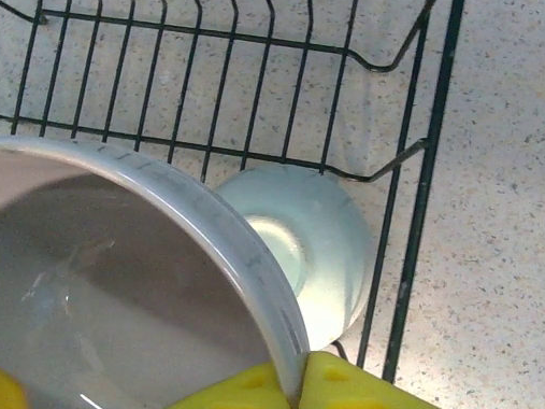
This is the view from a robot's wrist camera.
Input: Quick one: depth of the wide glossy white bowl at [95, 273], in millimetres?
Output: The camera is 140 millimetres from the wide glossy white bowl at [95, 273].
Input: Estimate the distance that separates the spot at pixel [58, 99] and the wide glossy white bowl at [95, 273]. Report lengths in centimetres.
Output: That's roughly 24.7 centimetres.
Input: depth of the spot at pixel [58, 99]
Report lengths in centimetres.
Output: Maybe 33.6 centimetres.
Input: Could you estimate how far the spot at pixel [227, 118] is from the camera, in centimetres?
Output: Roughly 30.6 centimetres from the viewpoint.
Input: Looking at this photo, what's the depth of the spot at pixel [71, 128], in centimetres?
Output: It's 33.0 centimetres away.
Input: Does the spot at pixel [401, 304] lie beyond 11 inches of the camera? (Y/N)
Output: N
